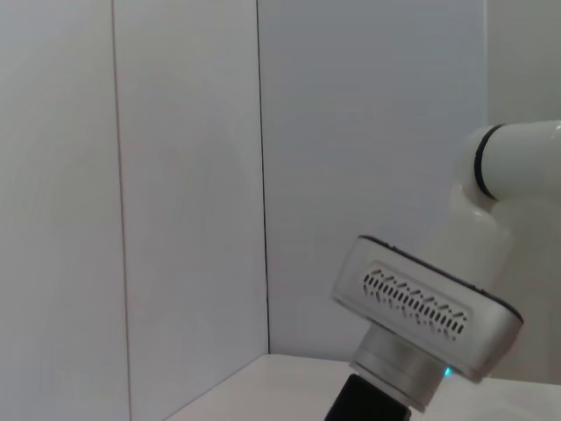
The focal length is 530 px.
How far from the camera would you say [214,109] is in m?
0.86

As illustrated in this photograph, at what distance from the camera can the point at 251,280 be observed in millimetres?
952

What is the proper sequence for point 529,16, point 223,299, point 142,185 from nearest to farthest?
point 142,185 < point 223,299 < point 529,16

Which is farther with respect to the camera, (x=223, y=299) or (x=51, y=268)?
(x=223, y=299)

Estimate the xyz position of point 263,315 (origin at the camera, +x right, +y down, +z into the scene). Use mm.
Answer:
(-21, 190, 991)

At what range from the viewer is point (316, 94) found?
0.98 m

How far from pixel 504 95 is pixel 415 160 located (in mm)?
1096

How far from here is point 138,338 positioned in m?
0.67

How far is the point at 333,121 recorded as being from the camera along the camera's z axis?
96.7cm

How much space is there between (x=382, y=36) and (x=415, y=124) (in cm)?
16.5

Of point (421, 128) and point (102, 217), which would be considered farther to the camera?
point (421, 128)

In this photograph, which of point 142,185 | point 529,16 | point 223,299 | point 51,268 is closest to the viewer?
point 51,268

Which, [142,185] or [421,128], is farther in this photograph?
[421,128]

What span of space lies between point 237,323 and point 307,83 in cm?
44.8

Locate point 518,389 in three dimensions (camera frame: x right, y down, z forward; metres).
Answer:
(0.364, 0.264, 0.807)

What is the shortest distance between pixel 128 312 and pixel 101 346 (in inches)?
2.18

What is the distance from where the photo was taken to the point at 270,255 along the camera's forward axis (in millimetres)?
1011

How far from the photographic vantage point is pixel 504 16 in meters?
1.82

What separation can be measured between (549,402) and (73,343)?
64.1 centimetres

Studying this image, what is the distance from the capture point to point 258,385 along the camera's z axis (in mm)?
851

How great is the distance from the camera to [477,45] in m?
0.89

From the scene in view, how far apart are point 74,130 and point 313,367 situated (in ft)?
1.87

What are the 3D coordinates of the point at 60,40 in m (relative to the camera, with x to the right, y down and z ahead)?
(-0.228, -0.185, 0.576)
